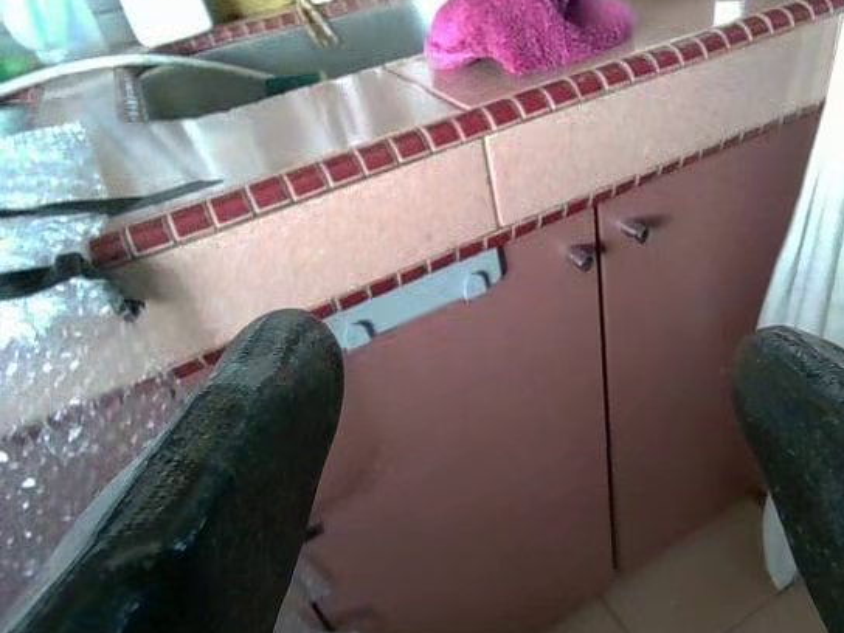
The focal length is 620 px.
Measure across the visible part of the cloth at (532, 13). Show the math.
Real size ≈ 13.3 cm
Opposite edges: (435, 13), (632, 13)
Apparent size = 632 - 435 = 197 px
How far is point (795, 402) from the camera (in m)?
0.083
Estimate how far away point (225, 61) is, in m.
0.708
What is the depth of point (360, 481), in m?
0.526
